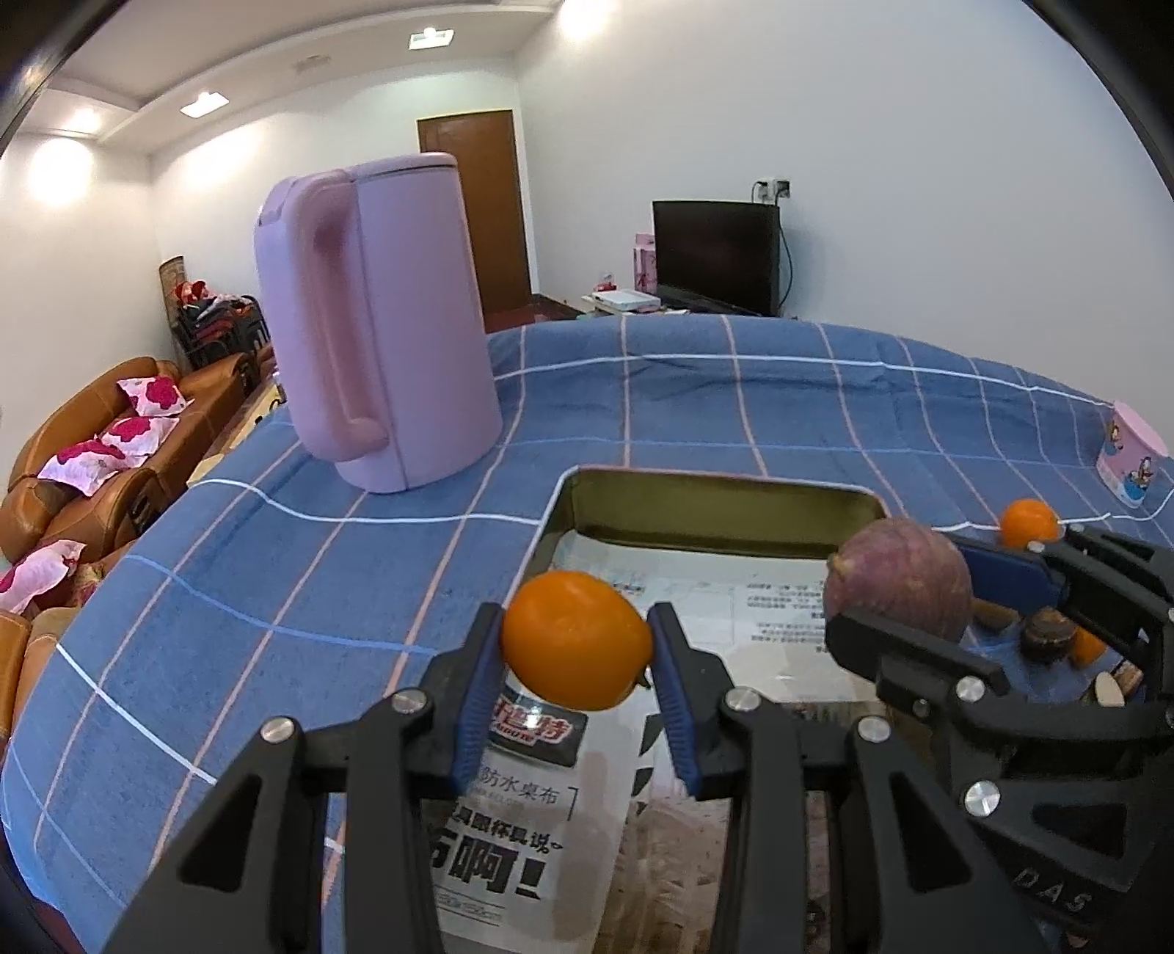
Q1. When carrying the orange @ (577, 643) past obstacles, does the arm need less clearance than with the pink kettle?
1: yes 2: no
A1. 1

Q2. Suppose the frame gets spun around a half turn. Would the orange @ (577, 643) then be to the left or right of the pink kettle?
1: left 2: right
A2. 1

Q3. If a lid made to fit the orange @ (577, 643) were put over the pink kettle, would it be too small?
1: yes 2: no
A3. 1

Q4. To drag the pink kettle toward the middle of the image, which side of it do you hold, right or left?
1: left 2: right
A4. 2

Q5. At a constant speed, which of the orange @ (577, 643) or the pink kettle would the camera reach sooner if heading straight for it?
1: the orange 2: the pink kettle
A5. 1

Q6. If a depth cutoff kept only the closer of the pink kettle and the orange @ (577, 643), would the pink kettle be cut out?
1: yes 2: no
A6. 1

